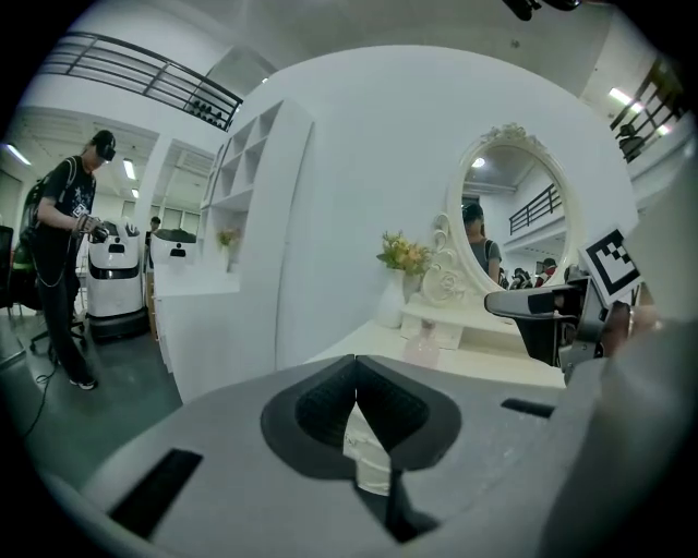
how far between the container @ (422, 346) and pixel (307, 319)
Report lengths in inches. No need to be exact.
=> about 25in
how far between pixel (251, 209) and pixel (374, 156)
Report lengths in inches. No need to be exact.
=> about 24in
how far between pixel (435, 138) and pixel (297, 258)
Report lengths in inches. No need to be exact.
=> about 34in
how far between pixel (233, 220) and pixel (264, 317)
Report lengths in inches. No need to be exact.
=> about 36in
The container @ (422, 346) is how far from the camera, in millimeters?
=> about 297mm
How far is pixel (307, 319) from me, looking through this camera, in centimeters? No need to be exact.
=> about 81cm
